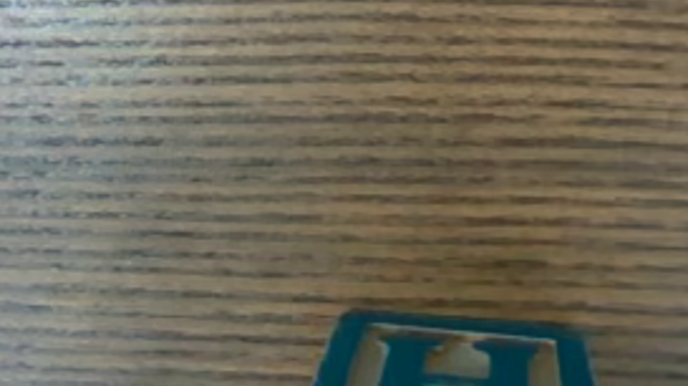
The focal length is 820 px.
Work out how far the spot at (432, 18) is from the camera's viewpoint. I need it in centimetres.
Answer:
9.2
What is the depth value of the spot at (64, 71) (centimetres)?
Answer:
10.0
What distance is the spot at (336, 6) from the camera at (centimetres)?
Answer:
9.3
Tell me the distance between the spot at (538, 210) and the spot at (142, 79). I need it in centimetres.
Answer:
4.9
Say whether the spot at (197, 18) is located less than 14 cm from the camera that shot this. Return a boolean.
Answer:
true
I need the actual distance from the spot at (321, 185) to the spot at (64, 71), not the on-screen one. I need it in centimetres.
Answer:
3.3
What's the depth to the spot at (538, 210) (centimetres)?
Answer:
9.6
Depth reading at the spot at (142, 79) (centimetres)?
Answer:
9.9
